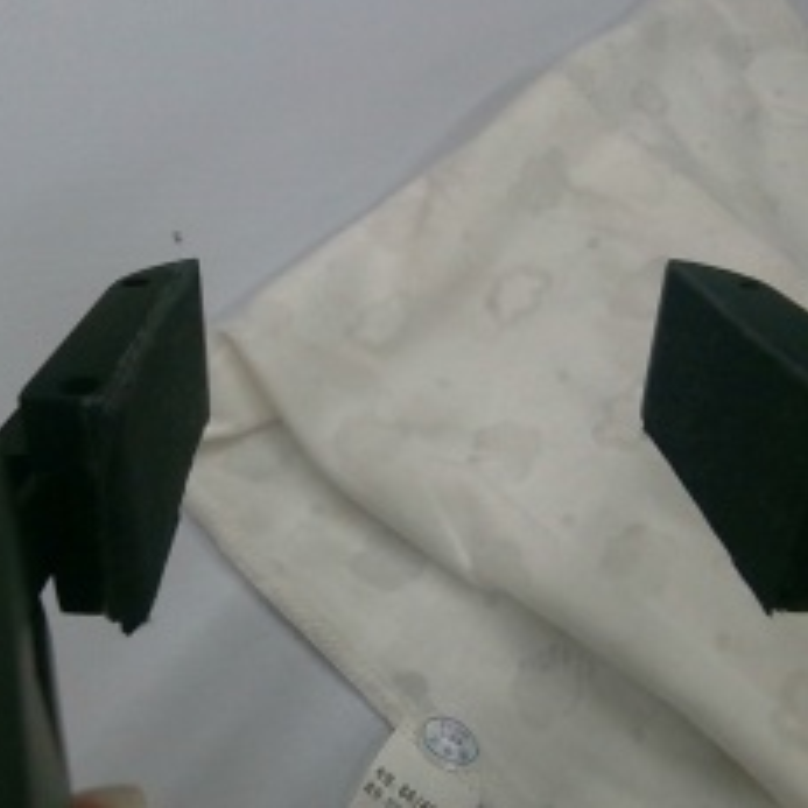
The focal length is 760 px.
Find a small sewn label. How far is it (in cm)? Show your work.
Position in the image: (438, 746)
Edge pixels: (376, 762), (473, 762)
Span in pixels = 473 - 376 = 97 px
True span ≈ 2.1 cm
Depth = focal length × true span / span in pixels = 760 × 2.1 / 97 = 16.5 cm
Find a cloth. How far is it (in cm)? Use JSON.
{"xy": [438, 501], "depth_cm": 18.1}
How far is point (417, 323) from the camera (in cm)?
20.2
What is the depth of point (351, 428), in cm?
18.6
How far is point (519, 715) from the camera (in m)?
0.165
